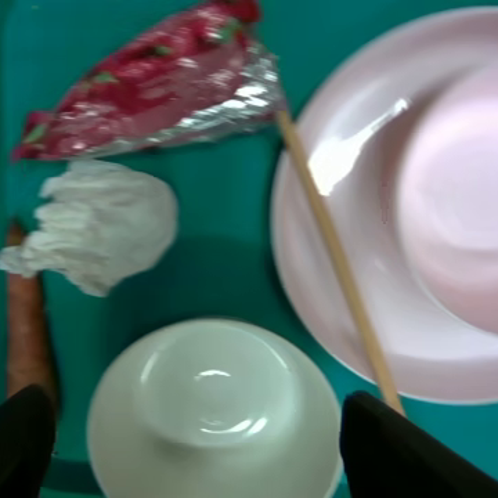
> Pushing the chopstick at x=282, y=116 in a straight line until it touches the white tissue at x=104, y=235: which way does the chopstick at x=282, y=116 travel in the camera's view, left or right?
Left
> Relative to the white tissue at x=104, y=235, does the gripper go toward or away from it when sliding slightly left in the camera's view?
Toward
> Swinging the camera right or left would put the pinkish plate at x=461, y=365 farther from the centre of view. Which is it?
Left
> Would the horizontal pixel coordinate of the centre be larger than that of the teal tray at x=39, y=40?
Yes
